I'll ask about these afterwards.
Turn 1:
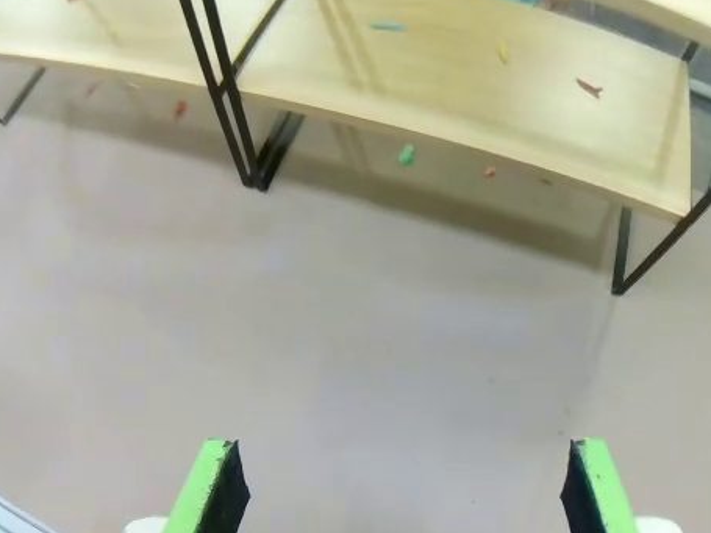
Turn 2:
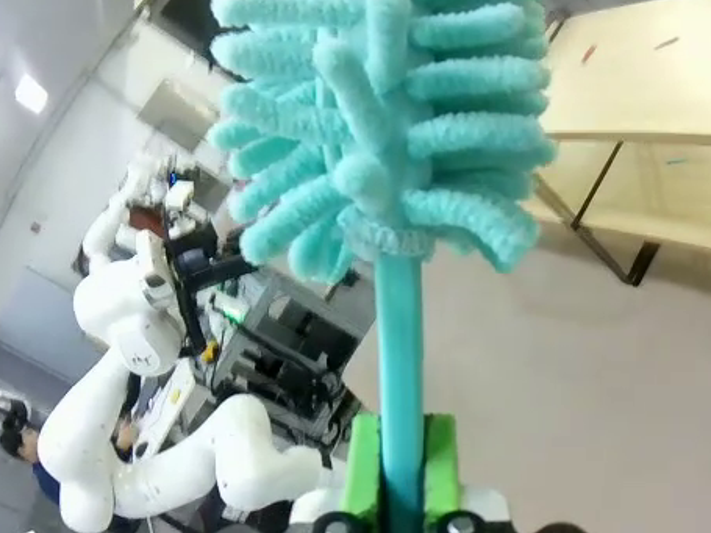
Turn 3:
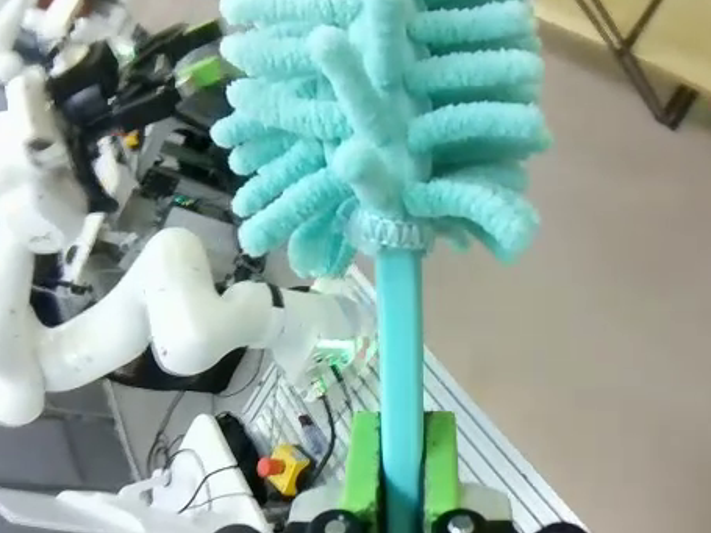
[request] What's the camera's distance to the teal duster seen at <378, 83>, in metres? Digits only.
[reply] 0.10
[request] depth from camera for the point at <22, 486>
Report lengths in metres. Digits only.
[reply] 3.18
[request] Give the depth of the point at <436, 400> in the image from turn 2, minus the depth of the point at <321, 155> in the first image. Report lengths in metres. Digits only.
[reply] 0.36
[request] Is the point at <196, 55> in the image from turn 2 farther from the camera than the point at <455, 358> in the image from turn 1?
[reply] yes
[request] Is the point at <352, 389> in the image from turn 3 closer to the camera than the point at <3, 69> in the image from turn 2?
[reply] yes
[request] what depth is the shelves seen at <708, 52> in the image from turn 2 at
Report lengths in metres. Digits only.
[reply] 0.40
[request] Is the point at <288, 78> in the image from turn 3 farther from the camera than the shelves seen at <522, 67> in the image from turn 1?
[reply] no
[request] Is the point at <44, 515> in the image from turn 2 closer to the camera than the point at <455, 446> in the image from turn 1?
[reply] no
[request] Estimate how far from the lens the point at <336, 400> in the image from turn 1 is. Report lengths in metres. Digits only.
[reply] 0.51
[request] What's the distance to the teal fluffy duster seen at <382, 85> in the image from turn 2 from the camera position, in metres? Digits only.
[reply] 0.10
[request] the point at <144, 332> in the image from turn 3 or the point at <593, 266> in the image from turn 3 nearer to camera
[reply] point at <593, 266> in the image from turn 3
